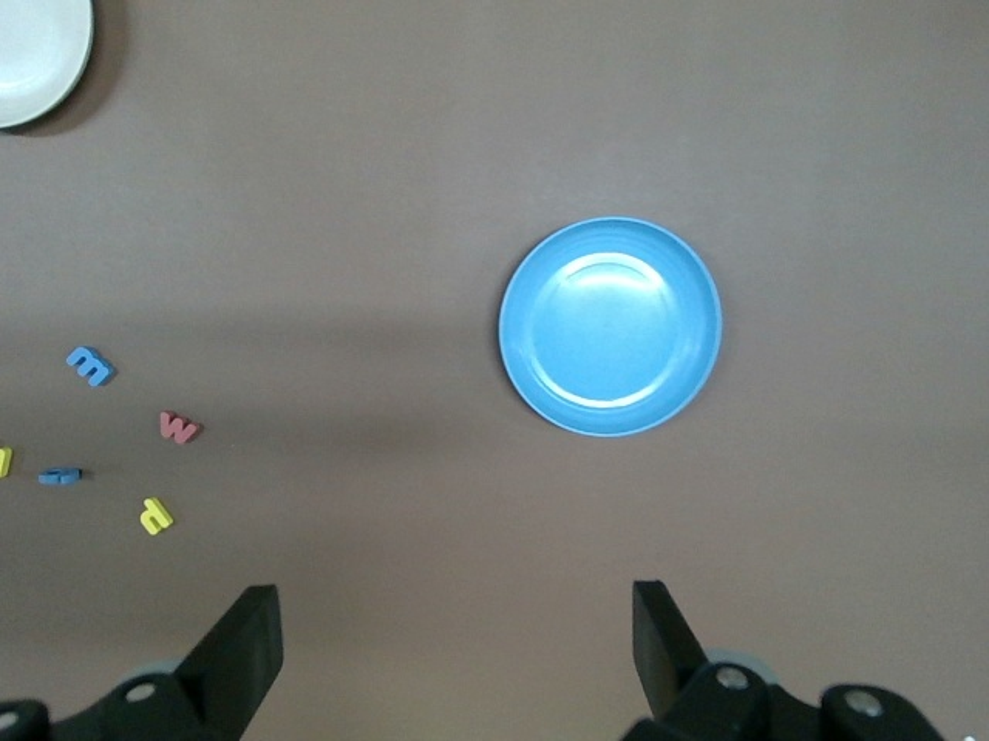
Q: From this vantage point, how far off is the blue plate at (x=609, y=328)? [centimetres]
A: 55.6cm.
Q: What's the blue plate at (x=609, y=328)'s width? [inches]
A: Something like 7.8in.
